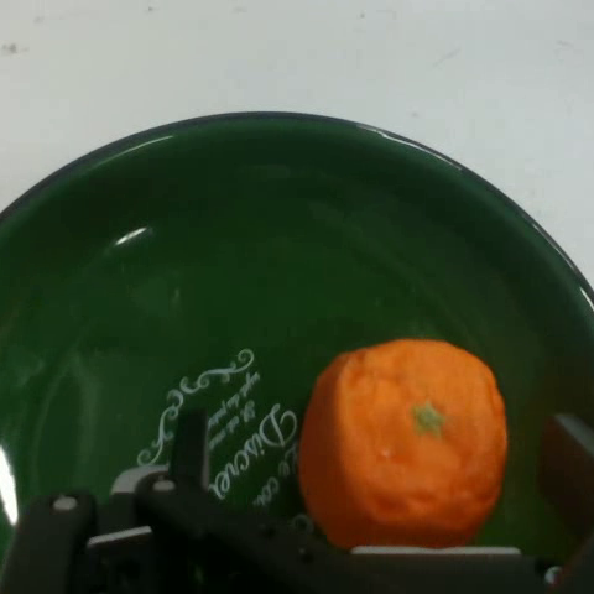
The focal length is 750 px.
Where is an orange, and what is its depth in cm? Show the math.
Pixel: (404, 441)
Edge pixels: (299, 445), (507, 442)
Apparent size = sqrt((507 - 299)^2 + (445 - 442)^2) = 208 px
Real size ≈ 5.8 cm
Depth = focal length * real size / apparent size = 750 * 5.8 / 208 = 20.9 cm
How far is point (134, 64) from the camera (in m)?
0.318
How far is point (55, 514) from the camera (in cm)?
11.7
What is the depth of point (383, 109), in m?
0.302
